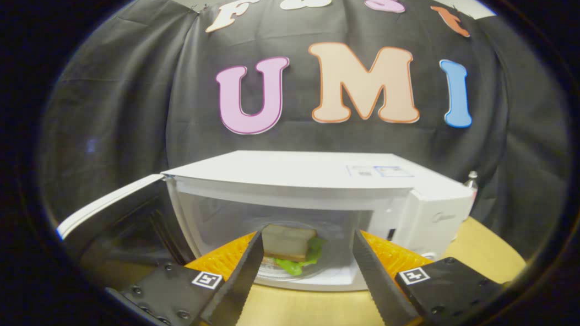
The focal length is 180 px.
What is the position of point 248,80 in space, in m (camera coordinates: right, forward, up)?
(-0.154, 0.556, 0.331)

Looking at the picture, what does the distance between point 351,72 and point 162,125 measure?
2.655 feet

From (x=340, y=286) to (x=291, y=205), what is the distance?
20.9 centimetres

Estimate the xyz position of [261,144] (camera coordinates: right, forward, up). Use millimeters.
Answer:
(-98, 594, 71)

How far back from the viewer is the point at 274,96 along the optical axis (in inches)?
21.66

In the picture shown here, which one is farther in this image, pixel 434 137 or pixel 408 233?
pixel 434 137

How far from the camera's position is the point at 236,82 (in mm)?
561

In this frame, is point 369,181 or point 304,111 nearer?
point 369,181

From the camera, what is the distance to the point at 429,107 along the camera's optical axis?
43.0cm

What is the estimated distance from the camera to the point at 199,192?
0.206m

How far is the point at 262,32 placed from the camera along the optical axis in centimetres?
50.6

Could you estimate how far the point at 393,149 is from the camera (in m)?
0.496

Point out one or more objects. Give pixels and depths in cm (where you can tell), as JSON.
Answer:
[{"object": "small bottle", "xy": [472, 178]}, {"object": "white microwave oven", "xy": [315, 178], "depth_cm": 20.1}]

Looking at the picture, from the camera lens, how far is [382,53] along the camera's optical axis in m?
0.430

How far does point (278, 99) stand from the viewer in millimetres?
550

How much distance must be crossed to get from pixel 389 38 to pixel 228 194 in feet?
2.400

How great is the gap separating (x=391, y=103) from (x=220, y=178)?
537 millimetres

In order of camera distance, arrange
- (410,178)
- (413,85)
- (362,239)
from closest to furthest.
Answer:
(362,239)
(410,178)
(413,85)
